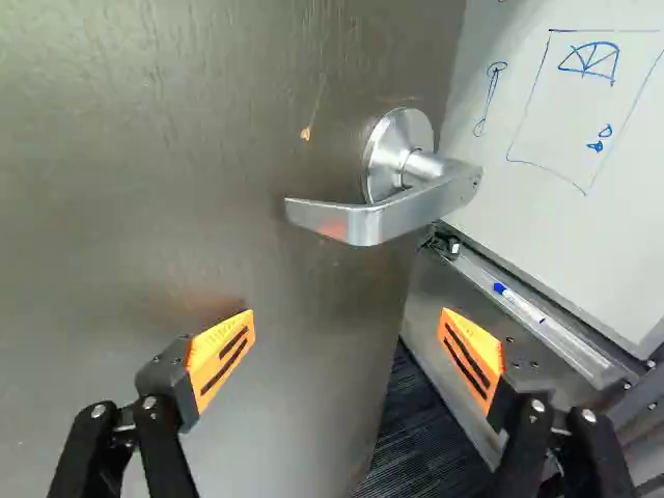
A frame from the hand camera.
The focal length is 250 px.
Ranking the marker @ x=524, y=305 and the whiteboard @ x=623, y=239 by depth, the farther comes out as the marker.
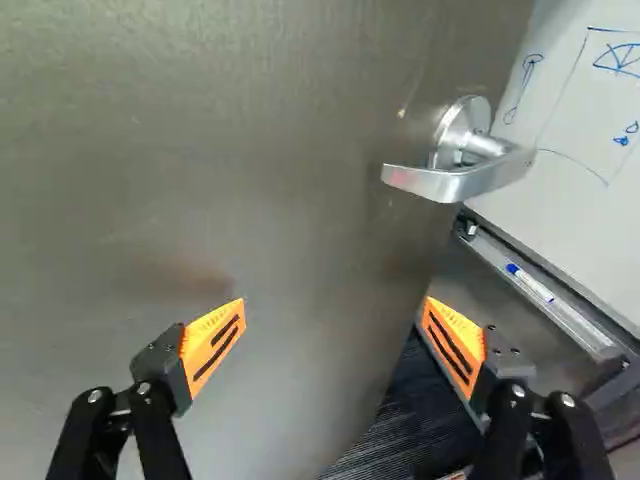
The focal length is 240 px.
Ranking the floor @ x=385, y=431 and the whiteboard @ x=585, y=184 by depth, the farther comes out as the floor.
